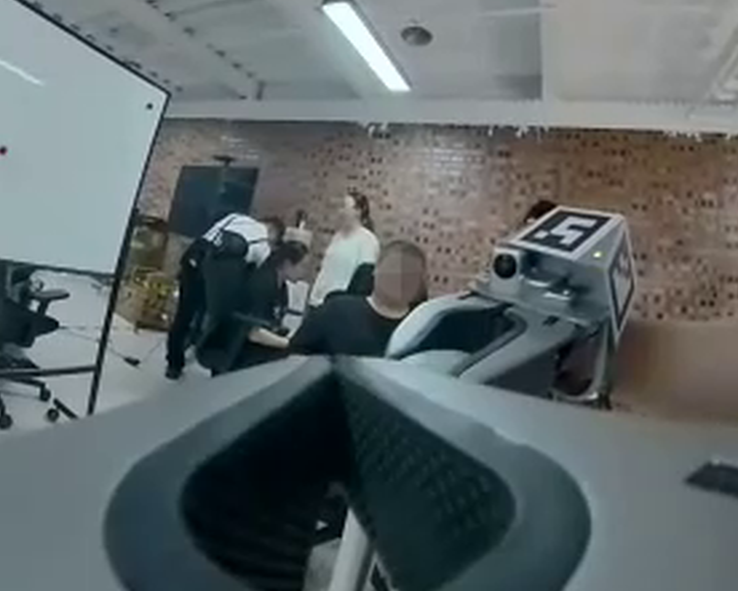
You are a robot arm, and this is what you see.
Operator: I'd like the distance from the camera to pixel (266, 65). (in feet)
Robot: It's roughly 12.6 feet from the lens.
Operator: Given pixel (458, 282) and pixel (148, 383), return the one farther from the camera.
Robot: Pixel (458, 282), by depth.
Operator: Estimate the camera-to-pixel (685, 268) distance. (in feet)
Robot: About 9.6 feet.
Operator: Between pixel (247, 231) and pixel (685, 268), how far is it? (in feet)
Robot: roughly 11.4 feet
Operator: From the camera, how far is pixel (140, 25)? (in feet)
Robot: It's about 9.5 feet away.
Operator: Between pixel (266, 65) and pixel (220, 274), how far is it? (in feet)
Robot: They're about 8.9 feet apart.
